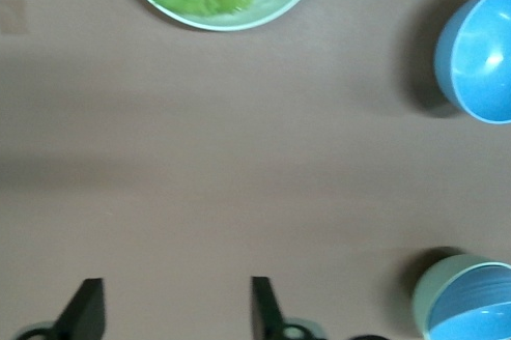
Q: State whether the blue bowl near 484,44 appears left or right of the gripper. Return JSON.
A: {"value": "right"}
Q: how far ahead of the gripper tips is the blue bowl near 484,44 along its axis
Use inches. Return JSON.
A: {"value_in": 10.4}
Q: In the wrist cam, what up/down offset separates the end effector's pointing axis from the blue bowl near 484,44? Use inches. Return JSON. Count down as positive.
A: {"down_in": -5.7}
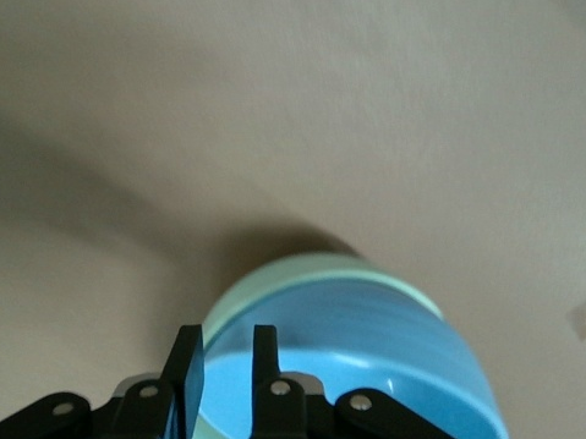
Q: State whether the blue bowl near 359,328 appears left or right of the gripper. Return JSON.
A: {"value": "right"}
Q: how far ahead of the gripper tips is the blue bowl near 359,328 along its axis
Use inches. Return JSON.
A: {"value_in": 0.4}
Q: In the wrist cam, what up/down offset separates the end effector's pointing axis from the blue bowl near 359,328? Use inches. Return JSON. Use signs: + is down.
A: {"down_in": -0.2}
